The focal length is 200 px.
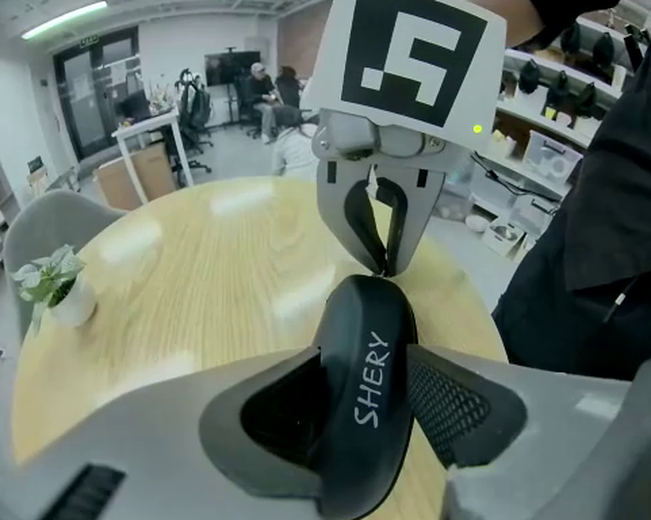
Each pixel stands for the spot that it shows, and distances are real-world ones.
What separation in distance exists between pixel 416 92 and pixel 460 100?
2.5 cm

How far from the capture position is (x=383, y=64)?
7.7cm

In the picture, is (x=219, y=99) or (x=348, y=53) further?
(x=219, y=99)

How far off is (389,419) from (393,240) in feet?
0.452

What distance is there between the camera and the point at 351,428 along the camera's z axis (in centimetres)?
8.5

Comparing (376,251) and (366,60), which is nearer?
(366,60)

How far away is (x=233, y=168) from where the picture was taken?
252.4 centimetres

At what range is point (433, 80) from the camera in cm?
7.4

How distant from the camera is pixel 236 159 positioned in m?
2.766

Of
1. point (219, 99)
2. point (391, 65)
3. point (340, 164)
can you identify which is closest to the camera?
point (391, 65)

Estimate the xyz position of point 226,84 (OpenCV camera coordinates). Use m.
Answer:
(-2.585, -4.090, 3.856)

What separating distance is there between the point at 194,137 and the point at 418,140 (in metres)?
2.827

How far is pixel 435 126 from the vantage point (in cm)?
9.1

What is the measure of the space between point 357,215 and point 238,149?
368.6 cm

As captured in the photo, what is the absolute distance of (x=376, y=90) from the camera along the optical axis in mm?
88

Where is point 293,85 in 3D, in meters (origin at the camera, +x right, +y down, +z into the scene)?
(-0.532, -2.283, 2.226)

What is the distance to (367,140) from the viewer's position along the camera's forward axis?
0.112 metres

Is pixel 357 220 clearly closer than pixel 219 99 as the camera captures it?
Yes

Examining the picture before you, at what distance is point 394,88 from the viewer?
8.4cm

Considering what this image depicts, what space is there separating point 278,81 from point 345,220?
9.911 feet

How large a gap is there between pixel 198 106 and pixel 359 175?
9.196 ft

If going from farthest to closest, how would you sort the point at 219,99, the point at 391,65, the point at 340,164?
the point at 219,99, the point at 340,164, the point at 391,65

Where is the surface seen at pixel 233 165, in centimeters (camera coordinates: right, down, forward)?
(-128.9, -124.4, 259.2)
